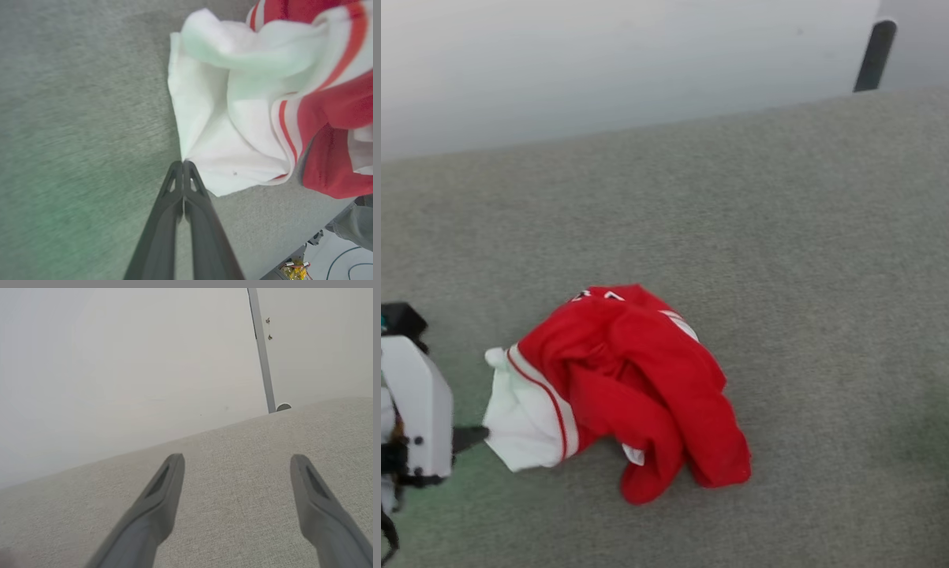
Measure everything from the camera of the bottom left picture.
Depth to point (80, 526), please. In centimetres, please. 32.0
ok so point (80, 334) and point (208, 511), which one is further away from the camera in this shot point (80, 334)
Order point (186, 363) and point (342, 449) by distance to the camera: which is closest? point (342, 449)
